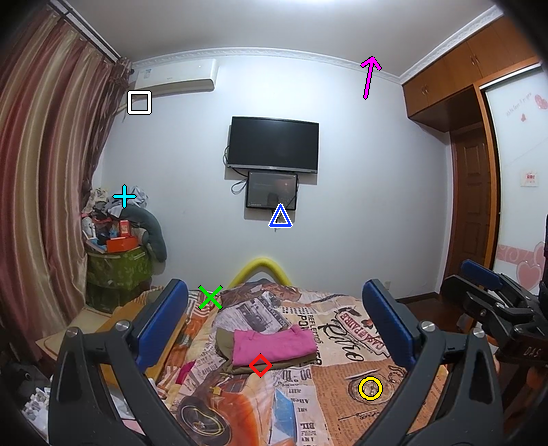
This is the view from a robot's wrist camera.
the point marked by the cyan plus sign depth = 1.4 m
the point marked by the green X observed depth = 1.1 m
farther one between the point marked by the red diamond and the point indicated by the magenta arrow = the point indicated by the magenta arrow
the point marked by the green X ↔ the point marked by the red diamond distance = 0.7 m
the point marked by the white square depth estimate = 1.5 m
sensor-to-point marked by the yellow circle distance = 0.4 m
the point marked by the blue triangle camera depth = 1.7 m
